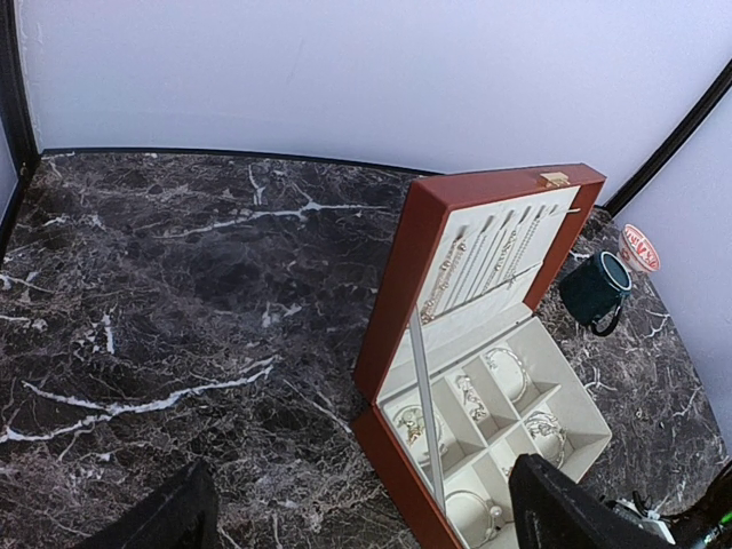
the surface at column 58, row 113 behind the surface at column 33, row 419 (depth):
12.8 cm
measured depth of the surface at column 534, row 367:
40.8 cm
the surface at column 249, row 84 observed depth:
41.9 cm
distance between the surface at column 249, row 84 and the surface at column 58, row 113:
24.7 cm
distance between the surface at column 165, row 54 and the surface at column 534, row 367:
54.6 cm
